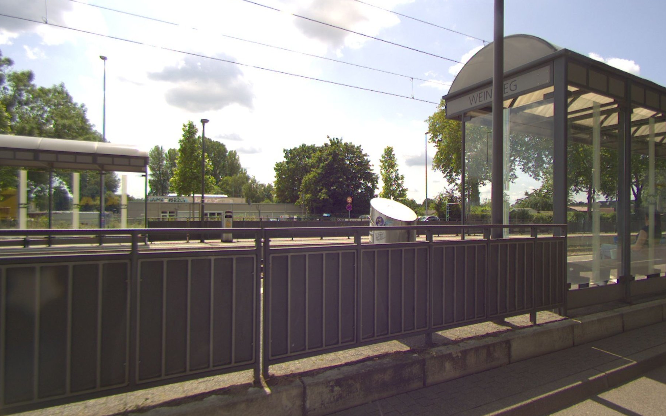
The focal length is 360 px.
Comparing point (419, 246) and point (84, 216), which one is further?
point (84, 216)

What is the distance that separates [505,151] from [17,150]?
491 inches

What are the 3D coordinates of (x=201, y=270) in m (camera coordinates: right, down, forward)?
(-3.21, 1.45, 8.90)

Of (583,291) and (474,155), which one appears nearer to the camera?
(583,291)

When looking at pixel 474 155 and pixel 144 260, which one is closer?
pixel 144 260

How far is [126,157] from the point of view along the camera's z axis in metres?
11.5

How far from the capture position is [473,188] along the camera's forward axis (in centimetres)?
3814

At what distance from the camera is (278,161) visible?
78263 millimetres

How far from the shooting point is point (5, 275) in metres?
8.32

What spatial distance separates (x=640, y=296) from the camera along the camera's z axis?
474 cm

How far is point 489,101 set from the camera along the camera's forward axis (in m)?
3.69

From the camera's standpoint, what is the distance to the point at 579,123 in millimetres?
7213

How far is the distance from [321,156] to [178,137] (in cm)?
3515

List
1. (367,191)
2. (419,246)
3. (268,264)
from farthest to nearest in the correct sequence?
(367,191) → (268,264) → (419,246)

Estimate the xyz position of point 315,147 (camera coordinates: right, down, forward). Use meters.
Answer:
(-3.31, -10.84, 67.83)

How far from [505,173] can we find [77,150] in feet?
38.6

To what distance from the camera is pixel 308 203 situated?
61330 millimetres

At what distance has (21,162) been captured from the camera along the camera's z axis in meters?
11.8

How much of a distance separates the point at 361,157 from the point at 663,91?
60498 mm

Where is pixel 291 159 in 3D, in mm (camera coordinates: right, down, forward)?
(-8513, -9724, 75980)

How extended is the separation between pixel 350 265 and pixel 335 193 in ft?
166

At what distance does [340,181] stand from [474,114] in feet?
182

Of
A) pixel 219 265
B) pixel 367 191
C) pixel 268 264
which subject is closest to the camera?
pixel 268 264
